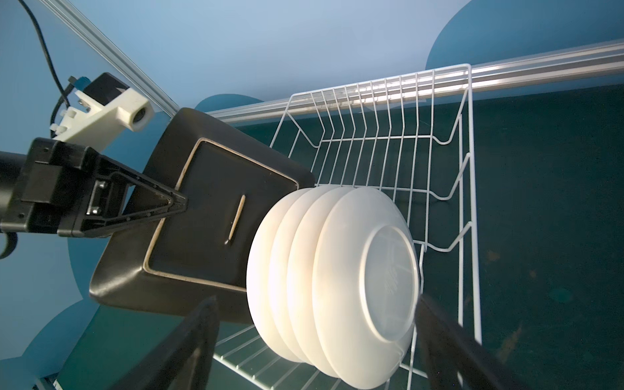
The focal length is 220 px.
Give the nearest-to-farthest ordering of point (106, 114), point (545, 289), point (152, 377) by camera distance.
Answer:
point (152, 377), point (106, 114), point (545, 289)

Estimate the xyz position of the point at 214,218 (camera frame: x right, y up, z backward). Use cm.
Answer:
(-10.8, -2.3, -24.8)

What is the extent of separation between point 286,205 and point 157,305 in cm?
15.6

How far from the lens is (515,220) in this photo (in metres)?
0.316

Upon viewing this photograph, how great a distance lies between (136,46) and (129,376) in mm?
786

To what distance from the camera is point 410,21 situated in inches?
13.98

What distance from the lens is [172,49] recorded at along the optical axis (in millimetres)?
550

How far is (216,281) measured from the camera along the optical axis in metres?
0.240

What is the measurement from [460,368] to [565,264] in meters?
0.341

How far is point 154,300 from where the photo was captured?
0.714 ft

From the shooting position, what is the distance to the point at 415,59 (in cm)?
40.3

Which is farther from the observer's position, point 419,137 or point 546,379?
point 419,137

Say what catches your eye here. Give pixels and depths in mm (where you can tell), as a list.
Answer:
- white wire dish rack (470, 169)
- black-backed square plate (214, 222): 247 mm

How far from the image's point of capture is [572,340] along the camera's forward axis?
9.85 inches

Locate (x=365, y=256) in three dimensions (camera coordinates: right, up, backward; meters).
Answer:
(0.054, -0.058, -0.230)

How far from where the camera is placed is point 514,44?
13.38 inches

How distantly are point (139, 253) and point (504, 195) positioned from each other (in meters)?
0.469

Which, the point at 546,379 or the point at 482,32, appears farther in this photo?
the point at 482,32
